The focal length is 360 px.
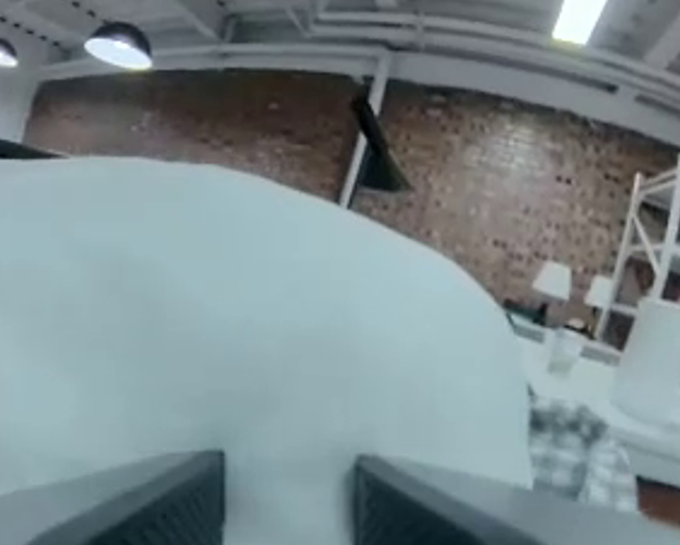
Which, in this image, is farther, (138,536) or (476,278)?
(476,278)

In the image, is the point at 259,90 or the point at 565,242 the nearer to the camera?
the point at 565,242

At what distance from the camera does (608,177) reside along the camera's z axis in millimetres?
2441

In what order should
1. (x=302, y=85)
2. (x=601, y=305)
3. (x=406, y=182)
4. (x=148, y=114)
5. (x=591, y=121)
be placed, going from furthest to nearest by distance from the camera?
(x=148, y=114) → (x=302, y=85) → (x=591, y=121) → (x=601, y=305) → (x=406, y=182)

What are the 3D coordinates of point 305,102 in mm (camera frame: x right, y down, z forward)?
(-292, -1553, 3137)

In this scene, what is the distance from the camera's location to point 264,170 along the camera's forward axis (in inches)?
128.19

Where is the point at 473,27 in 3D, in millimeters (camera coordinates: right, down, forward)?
(966, -1684, 2231)

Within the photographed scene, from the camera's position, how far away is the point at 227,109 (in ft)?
11.06

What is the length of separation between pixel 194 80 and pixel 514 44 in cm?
311.9

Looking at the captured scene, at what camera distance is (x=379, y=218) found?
294.1 centimetres

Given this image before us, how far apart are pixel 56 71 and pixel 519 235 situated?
632.0 cm

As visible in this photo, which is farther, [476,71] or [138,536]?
[476,71]

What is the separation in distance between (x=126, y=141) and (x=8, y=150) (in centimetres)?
376.8

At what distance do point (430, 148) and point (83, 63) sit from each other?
469.3cm

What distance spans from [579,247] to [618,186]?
1.831 ft

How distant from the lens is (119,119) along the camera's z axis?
12.589ft

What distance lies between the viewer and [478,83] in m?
2.69

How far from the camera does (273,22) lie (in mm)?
3268

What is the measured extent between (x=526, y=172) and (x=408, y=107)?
3.494ft

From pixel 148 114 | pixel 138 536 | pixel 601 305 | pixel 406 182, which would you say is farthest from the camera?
pixel 148 114

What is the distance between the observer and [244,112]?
3320 millimetres

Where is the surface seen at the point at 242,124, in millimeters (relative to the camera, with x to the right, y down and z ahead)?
(-928, -1462, 3324)

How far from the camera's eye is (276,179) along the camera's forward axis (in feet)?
10.57
